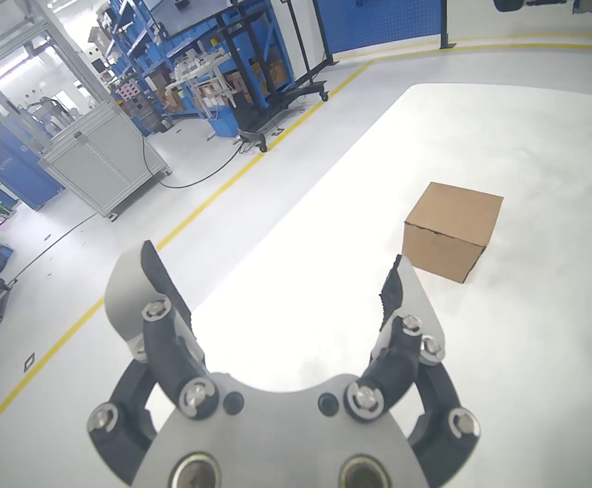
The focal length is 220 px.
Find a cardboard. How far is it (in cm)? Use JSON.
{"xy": [449, 226], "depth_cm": 24.3}
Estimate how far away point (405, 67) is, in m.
2.239
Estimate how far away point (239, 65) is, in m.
2.019
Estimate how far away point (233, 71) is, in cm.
270.9
